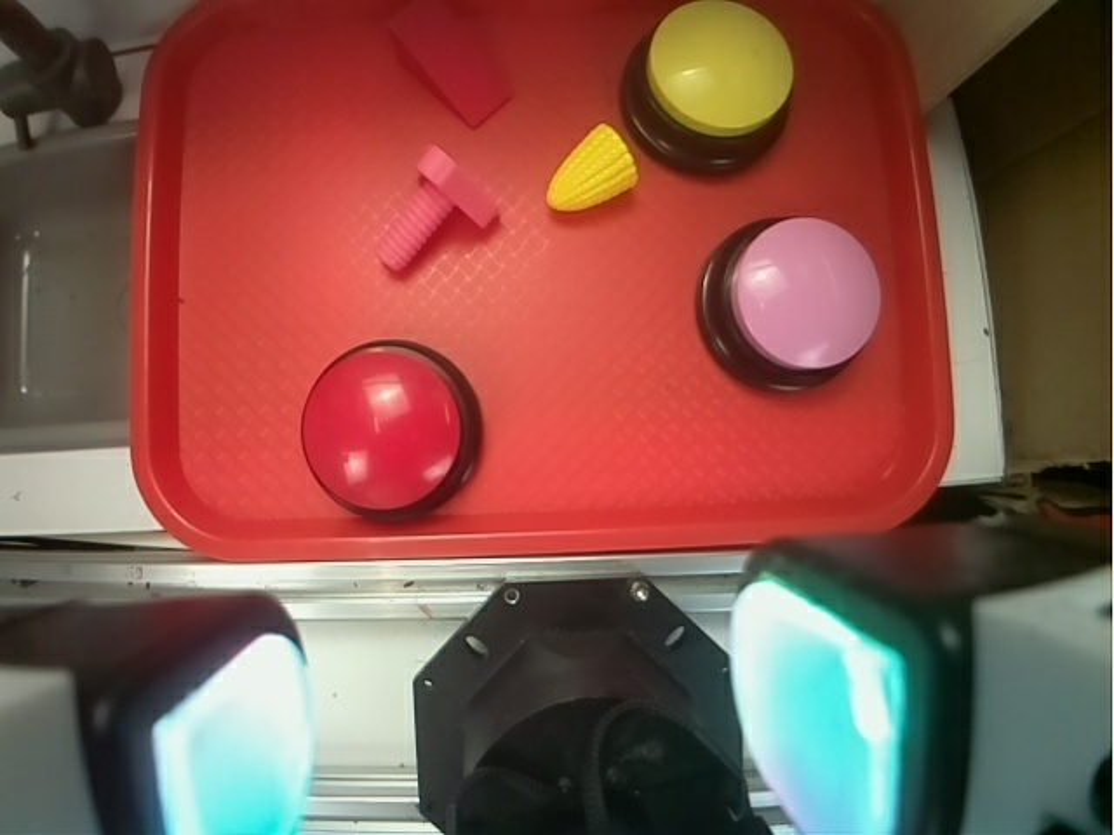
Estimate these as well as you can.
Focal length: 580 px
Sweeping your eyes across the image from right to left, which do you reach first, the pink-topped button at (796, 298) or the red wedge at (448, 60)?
the pink-topped button
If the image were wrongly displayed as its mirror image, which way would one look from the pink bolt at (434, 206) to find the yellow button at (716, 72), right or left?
left
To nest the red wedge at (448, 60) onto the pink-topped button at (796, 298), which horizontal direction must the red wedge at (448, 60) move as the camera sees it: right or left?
right
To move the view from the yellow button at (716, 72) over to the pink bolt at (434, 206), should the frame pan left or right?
left
